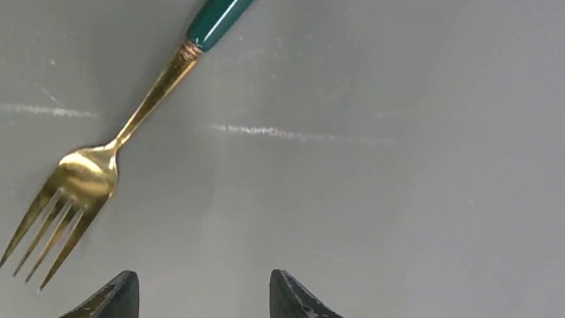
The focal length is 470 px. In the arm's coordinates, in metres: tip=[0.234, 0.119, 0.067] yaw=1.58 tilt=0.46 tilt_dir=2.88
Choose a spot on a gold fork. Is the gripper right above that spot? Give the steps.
Gold fork: pixel (81, 182)
Spot straight below the gripper: (188, 209)
Offset right in the picture: about -0.043 m
Offset up in the picture: about 0.015 m
Picture right, in the arm's axes = (cos(yaw), sin(yaw)) = (cos(1.58), sin(1.58)) = (-0.009, 1.000)
Picture up, in the arm's axes = (-sin(yaw), cos(yaw)) = (-1.000, -0.009)
Move = offset right * picture right + offset up * picture up = -0.043 * (-0.009, 1.000) + 0.015 * (-1.000, -0.009) = (-0.015, -0.043) m
New position = tip + move = (0.234, 0.119) + (-0.015, -0.043) = (0.219, 0.076) m
Distance to move = sqrt((-0.015)^2 + (-0.043)^2) = 0.046 m
Lined up (within 0.02 m)? 0.046 >= 0.02, so no
